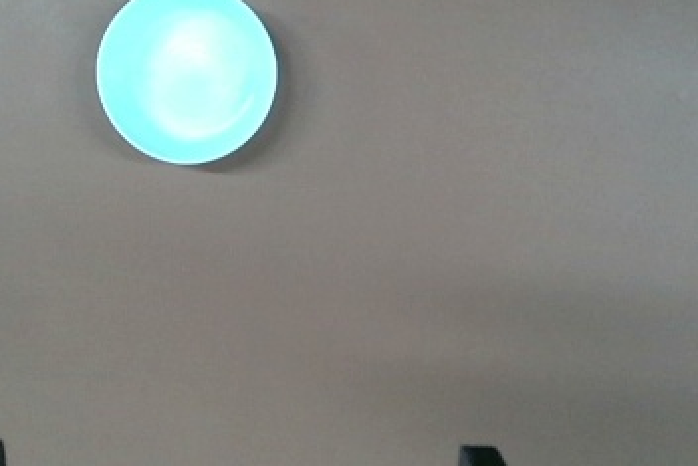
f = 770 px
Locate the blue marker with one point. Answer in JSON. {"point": null}
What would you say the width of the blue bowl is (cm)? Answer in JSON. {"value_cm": 12.4}
